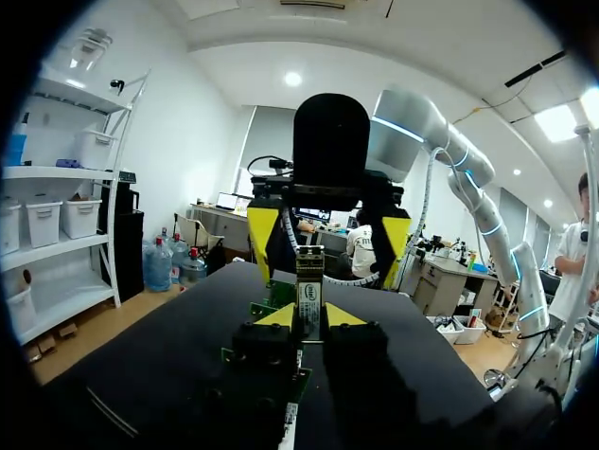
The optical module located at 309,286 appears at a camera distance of 0.11 metres.
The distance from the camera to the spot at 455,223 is 2.69 metres.
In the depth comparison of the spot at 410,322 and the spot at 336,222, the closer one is the spot at 410,322.
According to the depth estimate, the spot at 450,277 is 1.50 metres from the camera.
